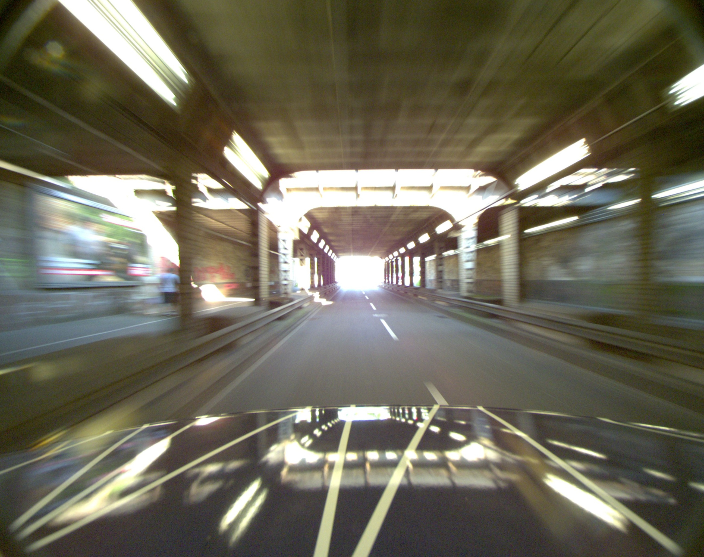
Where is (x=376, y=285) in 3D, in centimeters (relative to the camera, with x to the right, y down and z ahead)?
(336, 70, 3684)

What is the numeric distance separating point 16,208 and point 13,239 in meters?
0.85

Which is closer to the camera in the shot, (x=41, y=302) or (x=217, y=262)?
(x=41, y=302)

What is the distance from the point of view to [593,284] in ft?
36.8

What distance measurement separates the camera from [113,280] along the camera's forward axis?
911cm

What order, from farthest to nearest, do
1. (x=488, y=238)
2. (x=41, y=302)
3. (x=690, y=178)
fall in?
1. (x=488, y=238)
2. (x=690, y=178)
3. (x=41, y=302)

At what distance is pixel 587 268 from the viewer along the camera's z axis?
11603mm

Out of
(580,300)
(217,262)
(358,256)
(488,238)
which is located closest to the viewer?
(580,300)

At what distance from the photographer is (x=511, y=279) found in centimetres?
740

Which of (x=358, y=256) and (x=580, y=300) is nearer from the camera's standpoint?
(x=580, y=300)

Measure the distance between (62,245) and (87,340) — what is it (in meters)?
3.54

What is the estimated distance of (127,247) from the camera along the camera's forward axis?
31.7 feet

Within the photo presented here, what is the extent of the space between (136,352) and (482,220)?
15.5m

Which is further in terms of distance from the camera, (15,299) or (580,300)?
(580,300)

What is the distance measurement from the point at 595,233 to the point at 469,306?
7.61m

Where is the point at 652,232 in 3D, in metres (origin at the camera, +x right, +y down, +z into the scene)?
(4.73, -0.76, 3.91)

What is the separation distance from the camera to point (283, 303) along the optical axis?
29.0ft

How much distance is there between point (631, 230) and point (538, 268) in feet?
40.5

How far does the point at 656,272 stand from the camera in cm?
398

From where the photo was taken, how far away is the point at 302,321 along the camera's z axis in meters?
9.16

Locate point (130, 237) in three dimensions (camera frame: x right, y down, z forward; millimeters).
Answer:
(-8848, -1720, 9798)

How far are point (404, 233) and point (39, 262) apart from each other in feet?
56.5

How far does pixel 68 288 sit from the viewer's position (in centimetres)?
763
